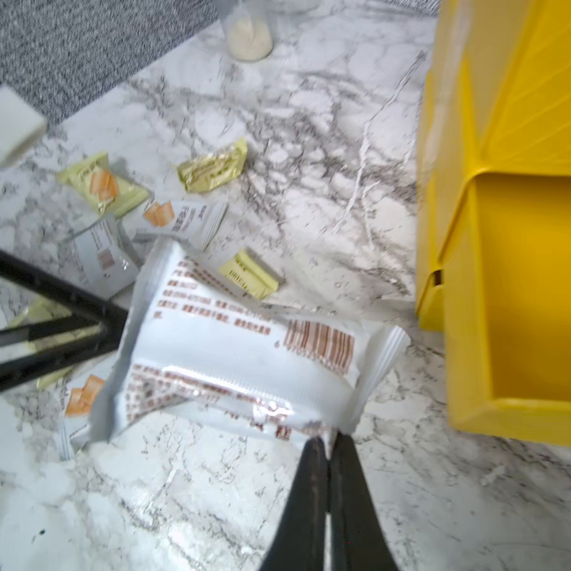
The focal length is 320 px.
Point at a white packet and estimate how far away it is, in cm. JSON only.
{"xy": [213, 359], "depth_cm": 11.8}
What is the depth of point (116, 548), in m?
0.206
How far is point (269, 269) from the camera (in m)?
0.304
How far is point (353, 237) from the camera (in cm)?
31.4
